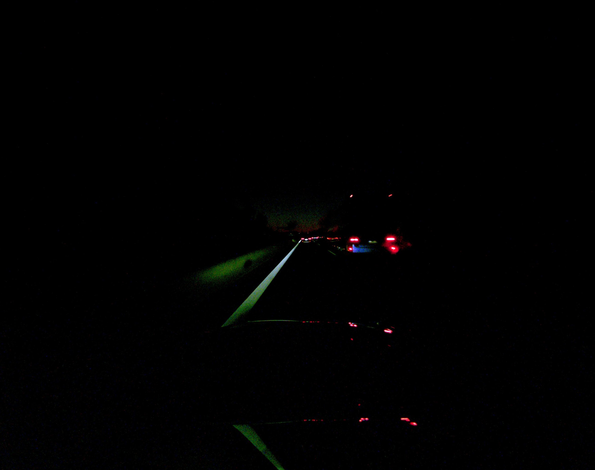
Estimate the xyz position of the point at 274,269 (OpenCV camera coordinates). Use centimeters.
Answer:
(-119, 156, 982)

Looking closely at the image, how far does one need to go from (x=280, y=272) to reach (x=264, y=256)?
487 cm

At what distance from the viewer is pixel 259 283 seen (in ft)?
22.7

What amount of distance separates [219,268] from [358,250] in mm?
7590

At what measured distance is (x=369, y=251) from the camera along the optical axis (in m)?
11.9

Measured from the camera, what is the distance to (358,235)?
11.9 m

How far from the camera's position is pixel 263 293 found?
227 inches

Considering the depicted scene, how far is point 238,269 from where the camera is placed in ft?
27.5

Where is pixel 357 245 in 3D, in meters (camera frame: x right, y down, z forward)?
(2.97, 0.62, 11.86)

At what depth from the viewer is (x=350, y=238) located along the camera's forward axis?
13.2 meters

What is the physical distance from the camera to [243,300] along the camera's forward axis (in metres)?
5.10

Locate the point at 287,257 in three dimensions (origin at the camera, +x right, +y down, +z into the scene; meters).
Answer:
(-0.97, 1.60, 15.27)

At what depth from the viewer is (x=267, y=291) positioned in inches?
234

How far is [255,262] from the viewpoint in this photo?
36.2 ft
